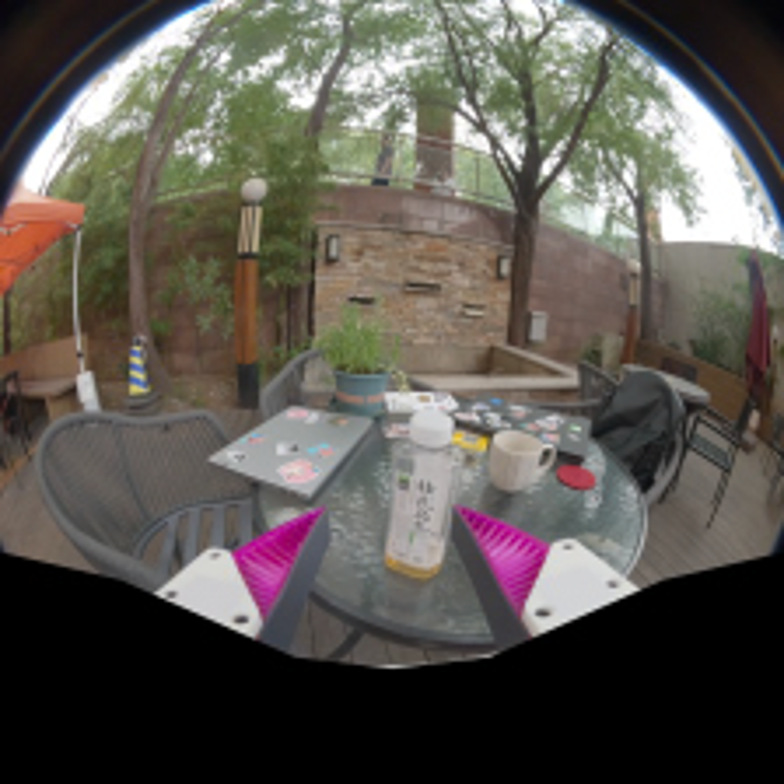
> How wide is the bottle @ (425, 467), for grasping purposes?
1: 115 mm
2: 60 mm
2
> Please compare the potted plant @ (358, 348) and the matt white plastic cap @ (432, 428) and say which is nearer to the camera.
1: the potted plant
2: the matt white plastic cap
2
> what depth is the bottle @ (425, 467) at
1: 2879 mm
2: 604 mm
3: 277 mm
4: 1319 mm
3
